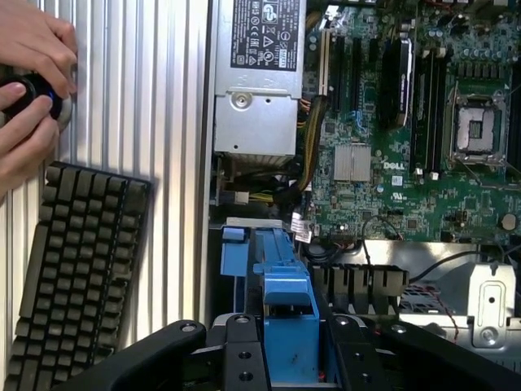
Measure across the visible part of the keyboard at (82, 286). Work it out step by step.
Physical span ~ 12.1 cm
Endpoints: (26, 275), (128, 295)
Apparent span = sqrt((128 - 26)**2 + (295 - 275)**2) = 104 px
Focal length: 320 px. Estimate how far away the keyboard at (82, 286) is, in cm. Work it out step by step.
Depth = focal length * physical span / apparent span = 320 * 12.1 / 104 = 37.2 cm
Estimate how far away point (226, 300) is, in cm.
30.4
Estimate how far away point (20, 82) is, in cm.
36.9
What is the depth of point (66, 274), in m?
0.39
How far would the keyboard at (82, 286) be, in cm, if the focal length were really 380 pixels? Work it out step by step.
Depth = focal length * physical span / apparent span = 380 * 12.1 / 104 = 44.2 cm
